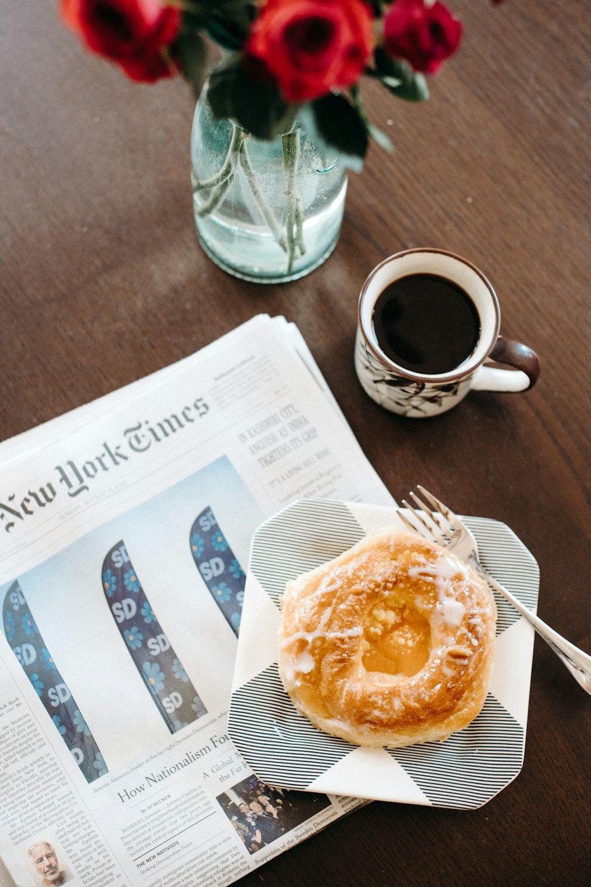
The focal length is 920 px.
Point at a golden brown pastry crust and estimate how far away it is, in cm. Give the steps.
Position in the image: (387, 638)
Edges: (279, 670), (495, 615)
Size in the image = sqrt((495 - 279)**2 + (670 - 615)**2) = 223 px
Actual size ~ 12.8 cm
Depth = focal length * actual size / size in the image = 920 * 12.8 / 223 = 52.8 cm
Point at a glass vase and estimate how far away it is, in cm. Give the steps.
Position in the image: (263, 198)
Edges: (194, 117), (320, 262)
Size in the image = sqrt((320 - 194)**2 + (262 - 117)**2) = 192 px
Actual size ~ 11.0 cm
Depth = focal length * actual size / size in the image = 920 * 11.0 / 192 = 52.7 cm
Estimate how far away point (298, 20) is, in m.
0.337
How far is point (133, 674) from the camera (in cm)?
56.5
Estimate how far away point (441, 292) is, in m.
0.560
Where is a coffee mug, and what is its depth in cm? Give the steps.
Position in the image: (433, 335)
Edges: (364, 287), (523, 390)
Size in the image = sqrt((523 - 364)**2 + (390 - 287)**2) = 189 px
Actual size ~ 11.4 cm
Depth = focal length * actual size / size in the image = 920 * 11.4 / 189 = 55.5 cm
